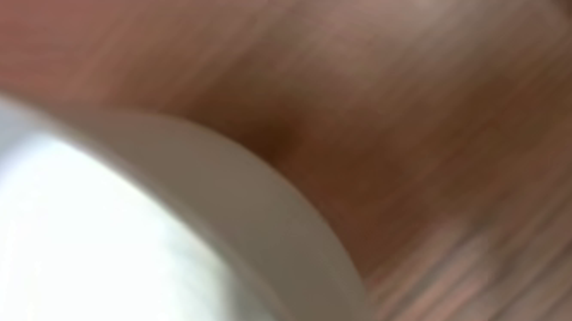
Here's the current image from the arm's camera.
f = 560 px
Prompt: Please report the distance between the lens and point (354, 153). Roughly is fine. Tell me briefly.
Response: About 18 cm.

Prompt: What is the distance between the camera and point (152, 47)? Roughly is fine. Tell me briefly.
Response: About 19 cm.

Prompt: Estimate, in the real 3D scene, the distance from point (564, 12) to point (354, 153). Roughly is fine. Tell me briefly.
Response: 8 cm or so.

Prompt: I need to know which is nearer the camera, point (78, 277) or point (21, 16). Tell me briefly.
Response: Point (78, 277) is closest.

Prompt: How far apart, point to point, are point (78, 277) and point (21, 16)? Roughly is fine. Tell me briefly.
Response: approx 11 cm

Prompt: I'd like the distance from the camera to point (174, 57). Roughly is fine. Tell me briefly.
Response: 19 cm, roughly.

